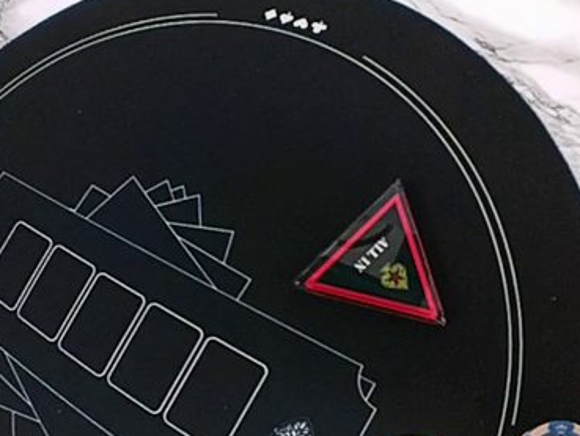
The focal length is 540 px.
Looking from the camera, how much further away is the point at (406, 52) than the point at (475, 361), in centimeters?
6.9 cm.

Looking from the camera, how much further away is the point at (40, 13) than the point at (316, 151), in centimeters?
9.8 cm.

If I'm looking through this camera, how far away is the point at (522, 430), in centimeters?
20.3 cm.

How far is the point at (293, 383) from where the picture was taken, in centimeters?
22.9 cm.

